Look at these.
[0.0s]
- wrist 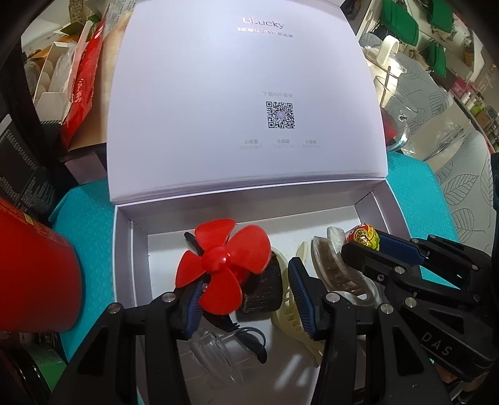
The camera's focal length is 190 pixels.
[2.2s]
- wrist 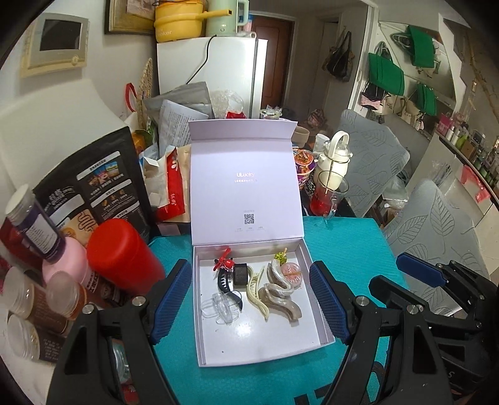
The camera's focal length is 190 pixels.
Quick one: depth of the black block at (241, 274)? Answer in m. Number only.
0.335
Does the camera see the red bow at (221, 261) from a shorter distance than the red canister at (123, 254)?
No
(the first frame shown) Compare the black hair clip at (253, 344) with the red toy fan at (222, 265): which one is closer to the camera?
red toy fan
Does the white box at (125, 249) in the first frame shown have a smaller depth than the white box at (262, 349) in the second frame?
Yes
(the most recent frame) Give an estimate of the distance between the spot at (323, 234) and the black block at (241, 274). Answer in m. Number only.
0.235
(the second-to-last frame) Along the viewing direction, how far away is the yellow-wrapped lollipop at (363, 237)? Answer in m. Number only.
0.119
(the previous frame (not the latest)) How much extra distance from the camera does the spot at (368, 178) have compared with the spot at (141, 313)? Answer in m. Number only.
0.069
